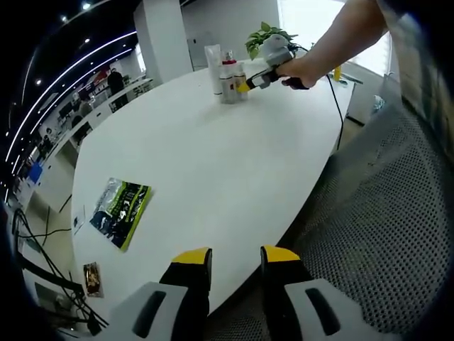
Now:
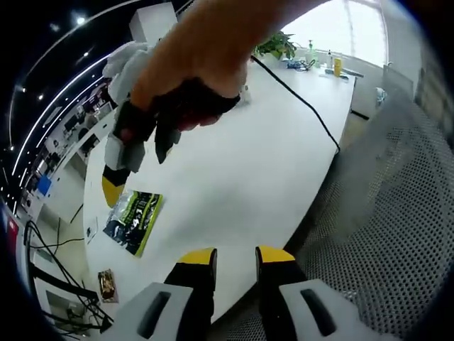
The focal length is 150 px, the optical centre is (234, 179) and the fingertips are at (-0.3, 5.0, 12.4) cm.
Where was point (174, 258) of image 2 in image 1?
[166, 256]
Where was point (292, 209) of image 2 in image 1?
[284, 206]
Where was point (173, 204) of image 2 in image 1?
[161, 197]
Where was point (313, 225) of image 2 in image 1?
[305, 221]
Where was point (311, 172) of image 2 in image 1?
[305, 172]
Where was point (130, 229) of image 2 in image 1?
[117, 221]
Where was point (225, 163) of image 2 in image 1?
[216, 159]
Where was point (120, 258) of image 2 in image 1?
[106, 250]
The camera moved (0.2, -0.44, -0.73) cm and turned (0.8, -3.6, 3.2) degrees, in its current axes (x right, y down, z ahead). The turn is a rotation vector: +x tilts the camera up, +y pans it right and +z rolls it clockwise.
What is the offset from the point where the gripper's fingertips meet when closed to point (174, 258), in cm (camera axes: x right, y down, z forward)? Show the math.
Match in image 1: (166, 256)
Lens distortion: too large to triangulate
Estimated depth ≈ 16.9 cm
Right of the camera ≈ -7.9 cm
Down from the camera ≈ 10.5 cm
From the fingertips = (right, down, depth) - fingertips = (-7.9, 10.5, 16.9) - (-0.3, 5.0, 12.4) = (-7.6, 5.5, 4.5) cm
Would the fingertips close on that exact spot? no
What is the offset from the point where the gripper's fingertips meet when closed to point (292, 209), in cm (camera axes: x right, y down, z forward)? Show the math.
Match in image 1: (284, 206)
Lens distortion: small
Without the rotation = (284, 206) rotated by (-0.8, 3.6, -3.2) degrees = (296, 206)
Shift in x = 296 - 292 = 4 px, too small to triangulate
Estimated depth ≈ 18.3 cm
Right of the camera ≈ 7.6 cm
Down from the camera ≈ 3.9 cm
From the fingertips = (right, down, depth) - fingertips = (7.6, 3.9, 18.3) - (-0.3, 5.0, 12.4) = (7.9, -1.1, 5.9) cm
Would the fingertips close on that exact spot? no
